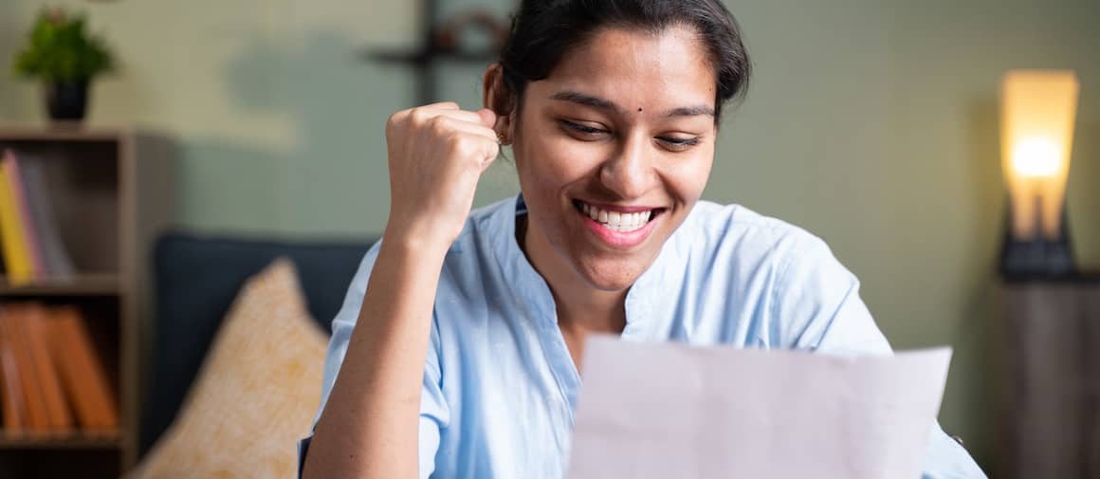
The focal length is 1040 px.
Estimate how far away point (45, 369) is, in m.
2.52
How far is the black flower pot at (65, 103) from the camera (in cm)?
260.9
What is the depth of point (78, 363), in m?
2.58
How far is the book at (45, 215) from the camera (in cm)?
260.9
